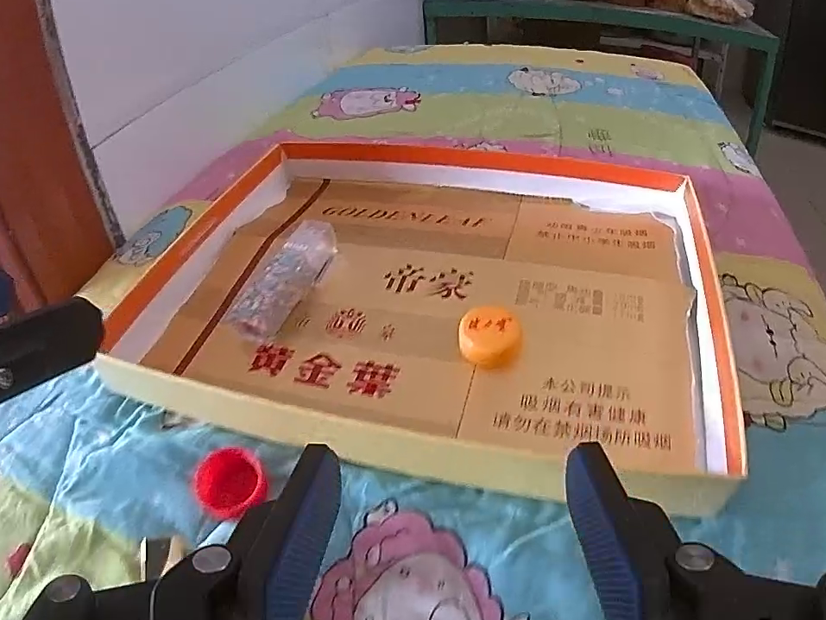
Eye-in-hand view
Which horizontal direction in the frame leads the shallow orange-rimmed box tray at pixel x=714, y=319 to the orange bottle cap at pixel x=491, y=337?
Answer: left
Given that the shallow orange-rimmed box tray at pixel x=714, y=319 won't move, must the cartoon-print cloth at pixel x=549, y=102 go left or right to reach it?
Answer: right
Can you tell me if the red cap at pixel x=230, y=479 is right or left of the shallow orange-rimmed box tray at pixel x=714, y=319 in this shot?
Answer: left
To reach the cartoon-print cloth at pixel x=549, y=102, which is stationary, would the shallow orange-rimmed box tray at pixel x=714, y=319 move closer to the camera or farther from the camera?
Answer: farther
